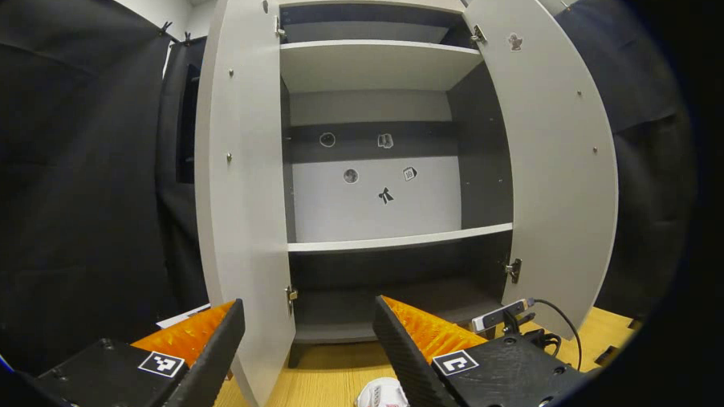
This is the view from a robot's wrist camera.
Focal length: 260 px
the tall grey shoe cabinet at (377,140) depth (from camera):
67.1 centimeters
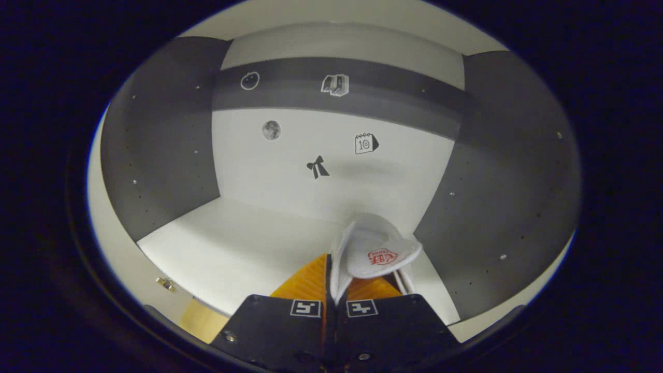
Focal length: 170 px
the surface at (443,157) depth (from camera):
24.2 centimeters
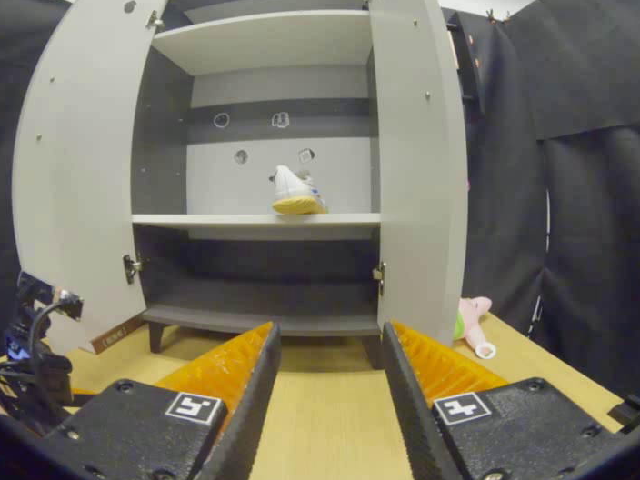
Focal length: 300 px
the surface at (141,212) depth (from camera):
50.4 centimeters
